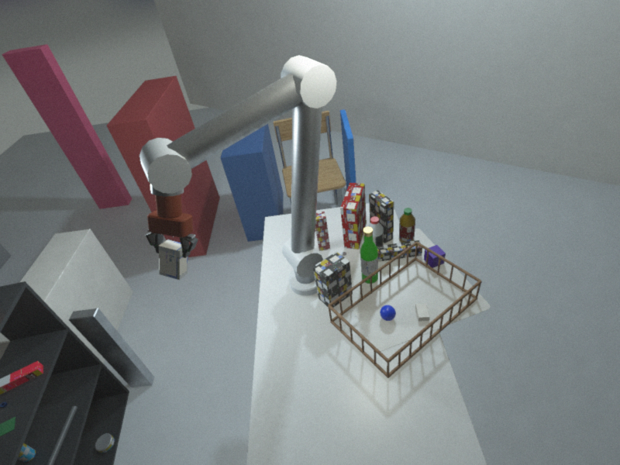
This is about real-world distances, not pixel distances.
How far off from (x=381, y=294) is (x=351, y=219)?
0.292 meters

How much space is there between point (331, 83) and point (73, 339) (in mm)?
1732

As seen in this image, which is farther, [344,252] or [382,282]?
[344,252]

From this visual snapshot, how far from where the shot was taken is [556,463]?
1645mm

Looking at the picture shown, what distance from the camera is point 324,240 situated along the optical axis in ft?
4.807

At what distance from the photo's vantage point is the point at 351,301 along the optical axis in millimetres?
1245

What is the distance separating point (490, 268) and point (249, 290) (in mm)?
1663

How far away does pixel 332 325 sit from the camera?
1227 mm

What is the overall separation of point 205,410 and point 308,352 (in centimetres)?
120.3

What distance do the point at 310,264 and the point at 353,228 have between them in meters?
0.256

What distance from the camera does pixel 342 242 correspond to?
1.522 metres

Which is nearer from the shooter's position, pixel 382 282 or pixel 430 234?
pixel 382 282

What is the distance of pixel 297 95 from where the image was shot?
92.7cm

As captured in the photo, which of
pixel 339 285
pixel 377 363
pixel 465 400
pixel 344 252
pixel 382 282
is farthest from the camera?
pixel 465 400

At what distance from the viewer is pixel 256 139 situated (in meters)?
2.673

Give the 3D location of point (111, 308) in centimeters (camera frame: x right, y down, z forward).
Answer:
(-133.7, 51.0, 251.0)

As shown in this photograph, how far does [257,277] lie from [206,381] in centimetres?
81.3

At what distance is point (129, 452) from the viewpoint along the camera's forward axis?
1924mm

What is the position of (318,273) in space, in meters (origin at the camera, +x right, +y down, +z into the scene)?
(0.026, 0.131, 1.198)

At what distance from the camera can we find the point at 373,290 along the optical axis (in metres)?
1.298

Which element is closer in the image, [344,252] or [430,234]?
[344,252]

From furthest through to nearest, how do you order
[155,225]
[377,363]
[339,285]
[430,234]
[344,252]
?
[430,234] > [344,252] > [339,285] > [377,363] > [155,225]

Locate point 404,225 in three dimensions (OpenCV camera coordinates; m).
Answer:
(0.359, -0.025, 1.405)
